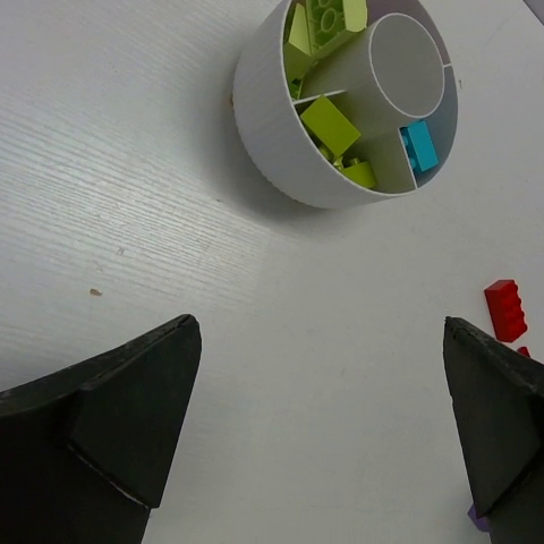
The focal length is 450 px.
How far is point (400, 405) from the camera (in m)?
0.416
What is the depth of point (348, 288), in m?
0.384
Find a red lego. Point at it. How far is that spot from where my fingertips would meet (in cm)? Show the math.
Where the fingertips would meet: at (320, 326), depth ≈ 14.9 cm
Red lego: at (501, 295), depth ≈ 48.0 cm
Ahead = object depth − fingertip depth = 48.0 − 14.9 = 33.1 cm
Right of the fingertips ≈ 18.4 cm
Down from the fingertips ≈ 0.4 cm
Distance = √(ahead² + right² + down²) = √(33.1² + 18.4² + 0.4²) = 37.9 cm
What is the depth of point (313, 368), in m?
0.362
